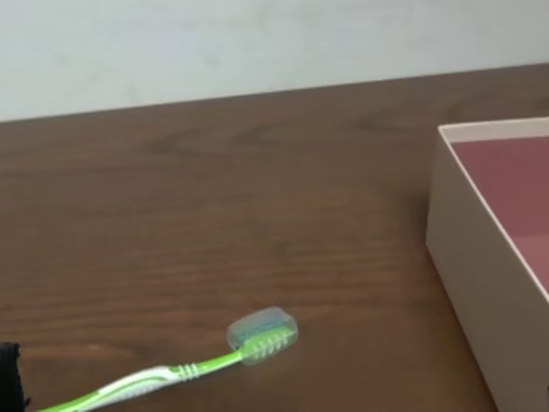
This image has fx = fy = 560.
> what's the forward distance to the toothbrush at pixel x=262, y=332 from the fingertips along the gripper's pointing direction
I'd say 0.173 m.
